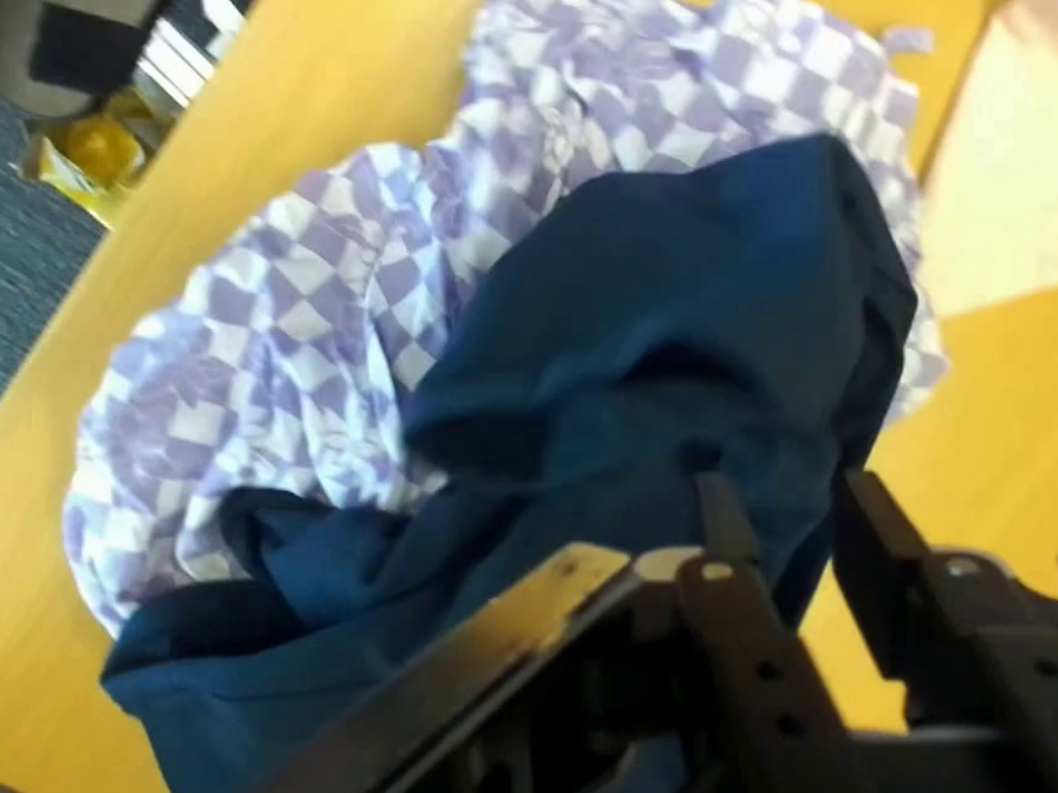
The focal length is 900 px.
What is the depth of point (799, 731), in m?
0.088
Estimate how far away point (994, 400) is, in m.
0.416
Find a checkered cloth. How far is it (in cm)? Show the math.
Location: (259, 356)
Opposite edges: (78, 422), (886, 52)
Span in the image = √((886 − 78)² + (422 − 52)²) = 889 px
Actual span ≈ 30.9 cm
Depth = focal length × actual span ÷ span in the image = 900 × 30.9 ÷ 889 = 31.3 cm
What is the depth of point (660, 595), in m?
0.122
